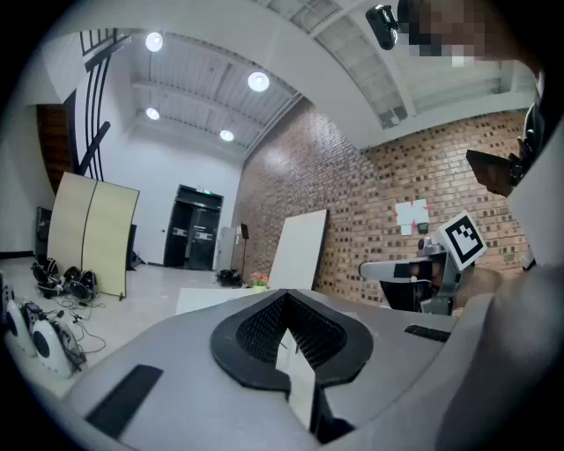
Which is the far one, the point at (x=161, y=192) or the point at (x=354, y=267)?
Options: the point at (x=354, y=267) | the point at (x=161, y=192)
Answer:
the point at (x=161, y=192)
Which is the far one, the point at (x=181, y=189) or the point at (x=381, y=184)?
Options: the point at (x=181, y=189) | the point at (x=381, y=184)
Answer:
the point at (x=181, y=189)
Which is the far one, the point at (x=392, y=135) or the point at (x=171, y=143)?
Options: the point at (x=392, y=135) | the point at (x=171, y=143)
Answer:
the point at (x=171, y=143)
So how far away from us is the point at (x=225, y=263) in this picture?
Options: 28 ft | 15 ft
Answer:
15 ft
